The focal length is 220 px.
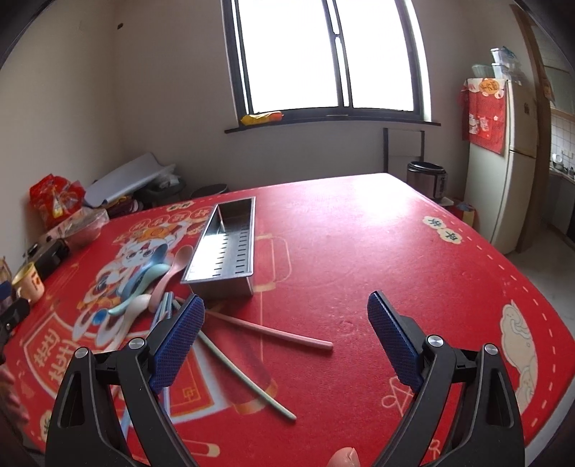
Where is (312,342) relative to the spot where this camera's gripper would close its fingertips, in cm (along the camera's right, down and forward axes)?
(2.8, 6.9, 7.7)

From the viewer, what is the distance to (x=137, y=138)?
3.810 feet

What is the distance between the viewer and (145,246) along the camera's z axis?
17.91 inches

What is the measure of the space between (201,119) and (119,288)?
1210mm

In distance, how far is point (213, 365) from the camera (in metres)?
0.199

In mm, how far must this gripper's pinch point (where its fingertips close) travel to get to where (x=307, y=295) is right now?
155

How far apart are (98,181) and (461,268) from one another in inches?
58.01

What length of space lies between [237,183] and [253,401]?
4.464ft

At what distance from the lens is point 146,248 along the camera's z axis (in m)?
0.443

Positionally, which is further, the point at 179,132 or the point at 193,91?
the point at 179,132

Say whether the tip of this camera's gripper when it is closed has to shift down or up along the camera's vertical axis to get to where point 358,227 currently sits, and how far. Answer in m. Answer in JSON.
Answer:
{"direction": "up", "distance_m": 0.059}

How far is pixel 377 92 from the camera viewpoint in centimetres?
127.0

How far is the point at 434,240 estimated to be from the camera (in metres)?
0.334

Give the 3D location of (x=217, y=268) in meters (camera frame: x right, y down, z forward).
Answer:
(-0.108, 0.049, 0.350)

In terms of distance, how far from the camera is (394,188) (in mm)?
568

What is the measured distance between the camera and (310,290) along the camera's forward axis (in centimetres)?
28.4

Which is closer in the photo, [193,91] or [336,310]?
[336,310]

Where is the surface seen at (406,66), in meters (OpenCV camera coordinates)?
(0.977, -1.364, 1.146)

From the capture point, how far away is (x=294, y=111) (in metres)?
1.289

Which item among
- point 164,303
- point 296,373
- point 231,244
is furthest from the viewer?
point 231,244

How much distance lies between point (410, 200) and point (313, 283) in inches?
14.72

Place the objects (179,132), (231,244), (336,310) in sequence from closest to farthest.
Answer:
(336,310) < (231,244) < (179,132)

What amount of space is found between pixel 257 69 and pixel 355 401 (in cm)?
162.1

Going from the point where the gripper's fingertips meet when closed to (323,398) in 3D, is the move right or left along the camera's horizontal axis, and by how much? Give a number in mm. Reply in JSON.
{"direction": "right", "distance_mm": 34}

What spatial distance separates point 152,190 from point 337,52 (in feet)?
4.896

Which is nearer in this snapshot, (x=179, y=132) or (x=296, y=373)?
(x=296, y=373)

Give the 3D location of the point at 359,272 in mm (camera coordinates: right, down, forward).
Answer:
(108, 48, 299)
